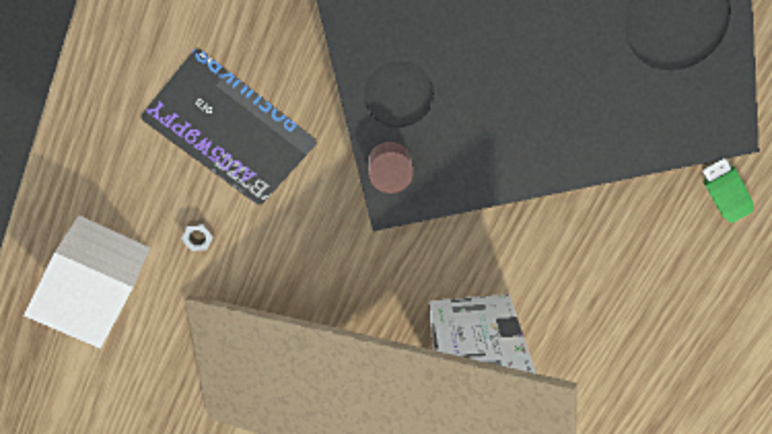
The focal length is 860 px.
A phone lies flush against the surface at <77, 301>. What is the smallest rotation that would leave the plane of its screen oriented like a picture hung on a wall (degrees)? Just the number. 90
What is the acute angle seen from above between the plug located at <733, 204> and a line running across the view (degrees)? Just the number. 57
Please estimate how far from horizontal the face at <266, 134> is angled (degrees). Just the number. 0
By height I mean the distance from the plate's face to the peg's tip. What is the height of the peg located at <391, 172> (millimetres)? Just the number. 15
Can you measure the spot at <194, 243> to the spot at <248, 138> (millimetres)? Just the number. 73
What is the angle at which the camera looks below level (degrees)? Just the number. 63
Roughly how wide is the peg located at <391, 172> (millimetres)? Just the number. 23
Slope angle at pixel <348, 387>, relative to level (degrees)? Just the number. 29
